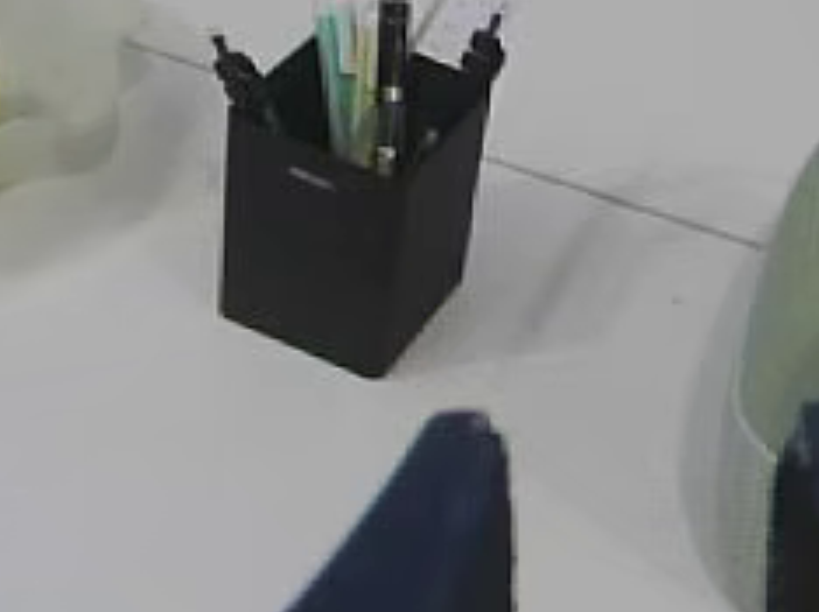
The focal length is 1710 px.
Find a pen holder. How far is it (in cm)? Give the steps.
Pixel: (344, 253)
Edge pixels: (224, 193), (470, 228)
Apparent size = √((470 − 224)² + (228 − 193)²) = 248 px
Actual size ≈ 9.7 cm
Depth = focal length × actual size ÷ apparent size = 1710 × 9.7 ÷ 248 = 66.9 cm
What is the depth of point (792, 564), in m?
0.107
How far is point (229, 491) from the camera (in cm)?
60.9
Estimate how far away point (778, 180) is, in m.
0.810
